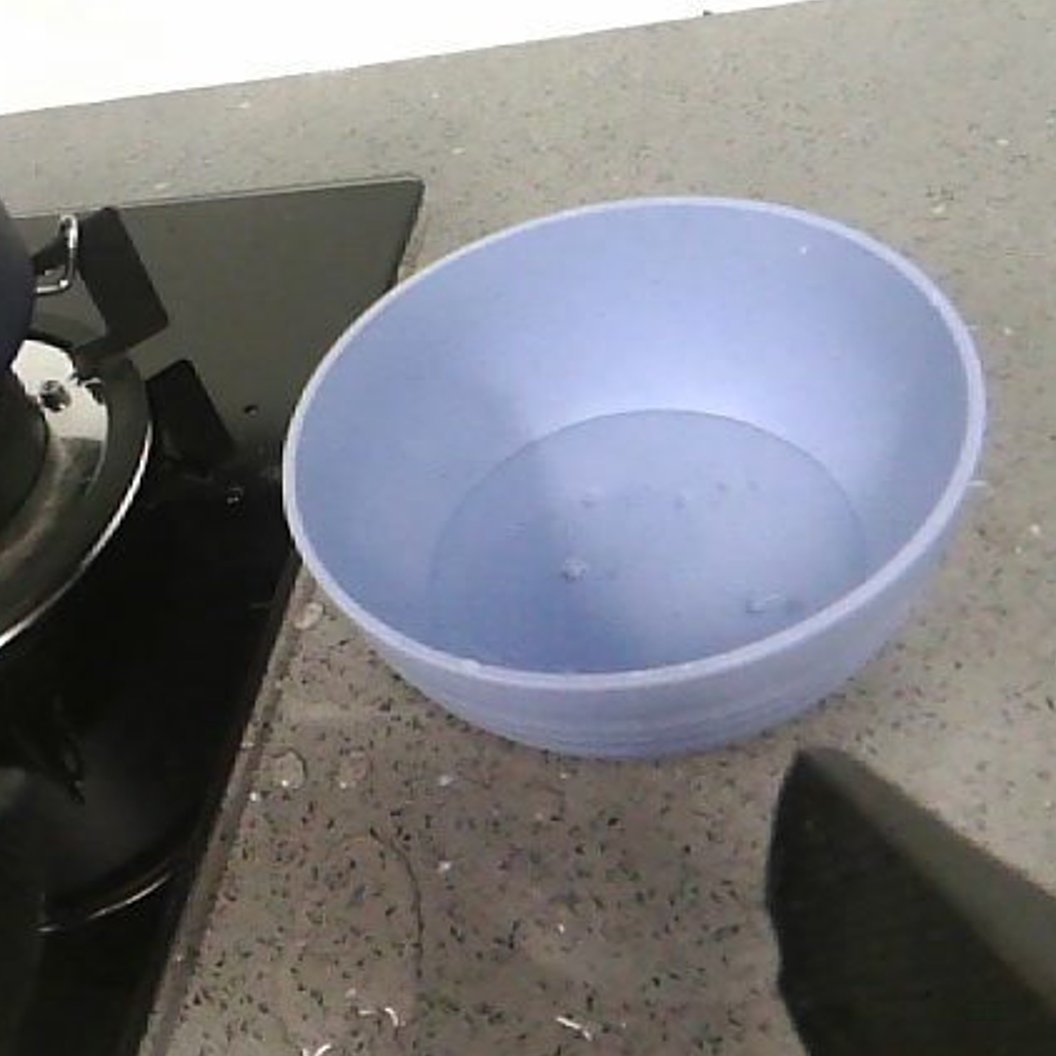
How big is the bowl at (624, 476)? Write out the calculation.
Real size ≈ 13.9 cm
Opposite edges: (284, 476), (969, 476)
Apparent size = 969 − 284 = 685 px
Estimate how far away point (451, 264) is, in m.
0.31
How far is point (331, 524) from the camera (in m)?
0.28
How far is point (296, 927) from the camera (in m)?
0.28
